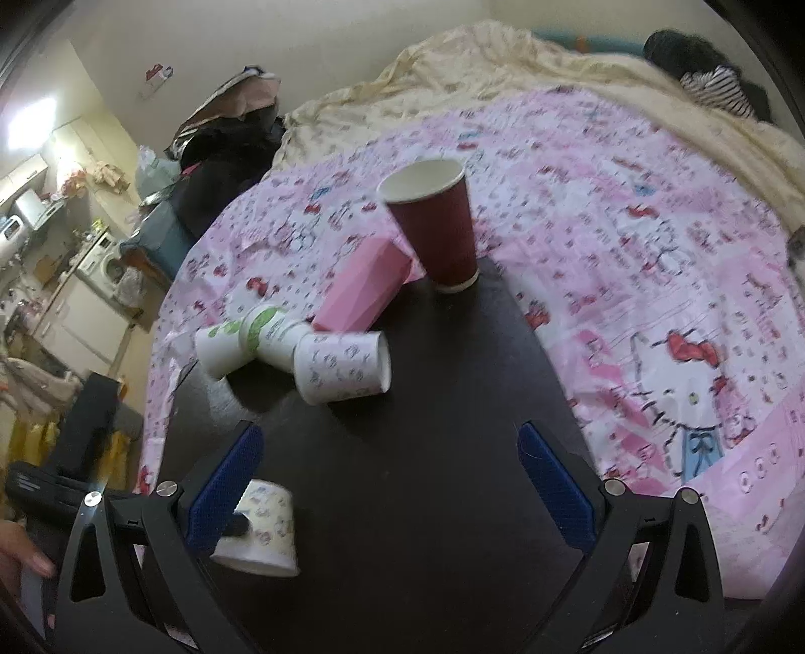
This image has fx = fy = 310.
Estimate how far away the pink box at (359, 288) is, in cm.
34.3
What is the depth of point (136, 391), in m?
1.468
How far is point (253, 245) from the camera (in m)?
0.565
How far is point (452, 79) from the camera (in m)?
0.904
